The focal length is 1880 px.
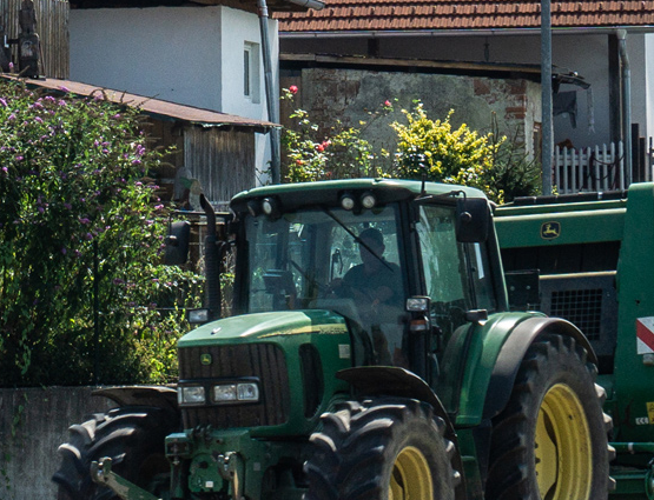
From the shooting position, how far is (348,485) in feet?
34.9

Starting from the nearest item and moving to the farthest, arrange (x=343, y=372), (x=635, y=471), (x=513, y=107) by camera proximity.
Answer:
(x=343, y=372), (x=635, y=471), (x=513, y=107)

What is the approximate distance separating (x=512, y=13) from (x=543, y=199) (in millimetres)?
17174

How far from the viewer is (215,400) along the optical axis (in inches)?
450

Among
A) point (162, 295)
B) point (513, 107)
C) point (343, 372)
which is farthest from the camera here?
point (513, 107)

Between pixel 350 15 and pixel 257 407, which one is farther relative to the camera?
pixel 350 15

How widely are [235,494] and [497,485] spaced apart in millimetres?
1825

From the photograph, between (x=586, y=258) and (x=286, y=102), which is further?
(x=286, y=102)

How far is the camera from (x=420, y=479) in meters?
11.2

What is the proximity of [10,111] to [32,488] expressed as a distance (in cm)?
373

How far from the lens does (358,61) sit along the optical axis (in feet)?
103

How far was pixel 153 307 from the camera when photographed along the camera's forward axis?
19214mm

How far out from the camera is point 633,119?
33.9 metres

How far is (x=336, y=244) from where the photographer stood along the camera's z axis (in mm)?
11970

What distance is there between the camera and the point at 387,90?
31.4 meters

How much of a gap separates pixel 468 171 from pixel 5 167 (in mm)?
11016

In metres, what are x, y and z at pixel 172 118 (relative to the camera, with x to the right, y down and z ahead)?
(-1.99, -1.70, 24.30)

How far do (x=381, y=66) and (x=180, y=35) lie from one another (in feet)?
12.2

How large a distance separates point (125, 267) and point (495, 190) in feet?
34.3

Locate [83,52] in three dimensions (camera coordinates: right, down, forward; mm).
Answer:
(-3878, -3151, 30029)

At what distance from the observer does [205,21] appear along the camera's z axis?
29202 millimetres

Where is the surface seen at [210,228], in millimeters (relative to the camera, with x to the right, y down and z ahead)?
(-763, -140, 12376)

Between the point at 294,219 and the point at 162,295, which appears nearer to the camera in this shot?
the point at 294,219
